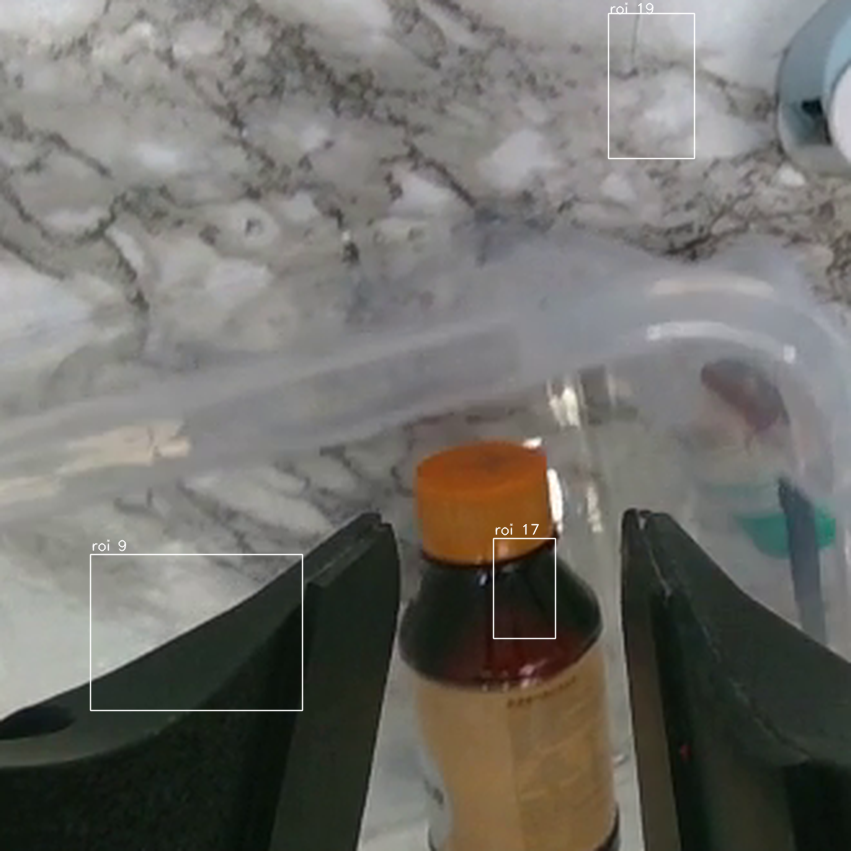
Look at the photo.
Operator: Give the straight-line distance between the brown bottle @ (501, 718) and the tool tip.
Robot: 2.8 in
